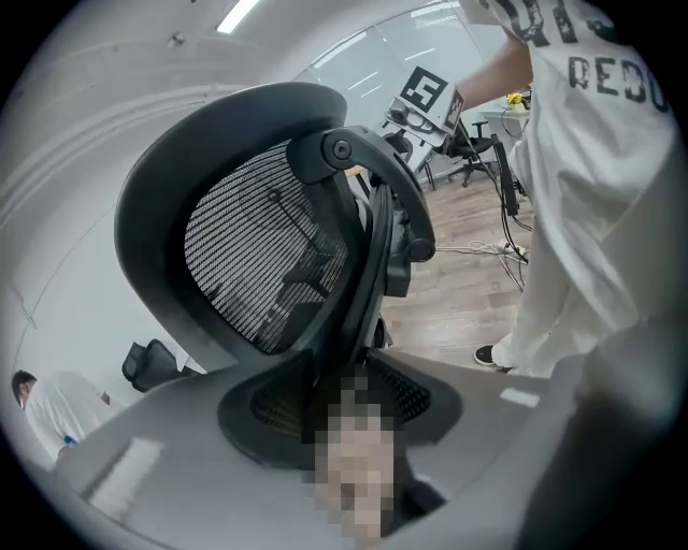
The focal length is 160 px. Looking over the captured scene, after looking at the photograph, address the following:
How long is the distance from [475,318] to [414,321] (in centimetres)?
37.6

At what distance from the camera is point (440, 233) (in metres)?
1.364

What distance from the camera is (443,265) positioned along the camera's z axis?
3.707ft

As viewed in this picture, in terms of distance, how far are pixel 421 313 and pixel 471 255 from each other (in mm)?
614

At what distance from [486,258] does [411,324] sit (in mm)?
751

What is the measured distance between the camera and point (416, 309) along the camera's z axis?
1.024 meters

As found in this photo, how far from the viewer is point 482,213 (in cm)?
123.0

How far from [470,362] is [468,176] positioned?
2.163m

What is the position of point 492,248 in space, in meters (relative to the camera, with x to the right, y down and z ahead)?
(1.146, -0.171, 0.963)

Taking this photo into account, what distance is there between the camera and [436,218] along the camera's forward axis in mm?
1524

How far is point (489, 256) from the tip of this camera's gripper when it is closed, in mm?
1373

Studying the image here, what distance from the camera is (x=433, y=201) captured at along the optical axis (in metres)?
1.758

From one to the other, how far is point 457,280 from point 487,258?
1.012 ft

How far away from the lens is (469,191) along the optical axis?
5.010ft

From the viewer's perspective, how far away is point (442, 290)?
3.304 feet

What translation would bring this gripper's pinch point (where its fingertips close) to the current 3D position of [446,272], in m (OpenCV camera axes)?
(0.766, -0.044, 0.968)

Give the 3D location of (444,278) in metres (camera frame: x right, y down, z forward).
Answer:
(0.740, 0.056, 1.056)

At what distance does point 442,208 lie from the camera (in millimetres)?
1581

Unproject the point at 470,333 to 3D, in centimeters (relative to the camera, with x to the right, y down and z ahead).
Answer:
(72.0, 35.2, 73.7)

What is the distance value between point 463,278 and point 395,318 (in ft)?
1.840
